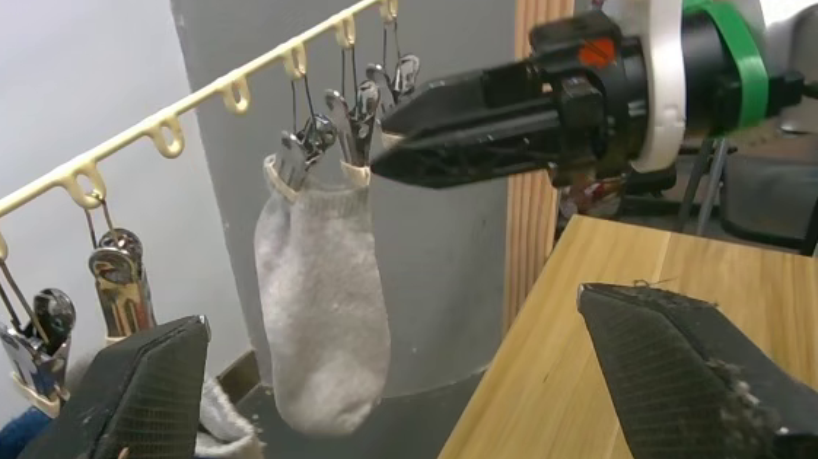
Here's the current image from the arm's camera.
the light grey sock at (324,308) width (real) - 64 mm.
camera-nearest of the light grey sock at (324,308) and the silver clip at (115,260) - The silver clip.
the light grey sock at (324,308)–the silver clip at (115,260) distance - 135 mm.
